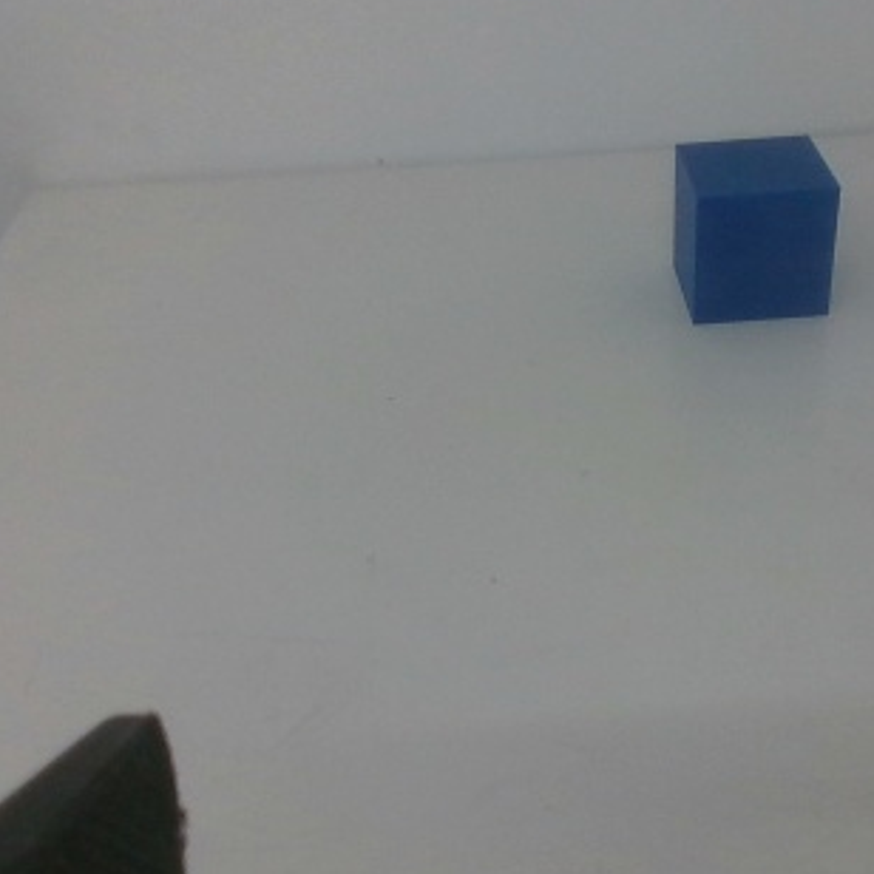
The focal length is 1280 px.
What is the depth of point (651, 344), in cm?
46.5
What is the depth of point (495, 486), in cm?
39.8
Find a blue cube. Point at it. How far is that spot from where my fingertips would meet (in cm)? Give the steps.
Where the fingertips would meet: pixel (580, 799), depth ≈ 11.9 cm
Blue cube: pixel (756, 183), depth ≈ 44.2 cm
Forward = object depth − fingertip depth = 44.2 − 11.9 = 32.3 cm
Right of the fingertips ≈ 7.1 cm
Down from the fingertips ≈ -12.8 cm
Distance = √(forward² + right² + down²) = √(32.3² + 7.1² + (-12.8)²) = 35.5 cm
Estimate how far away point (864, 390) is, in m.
0.43
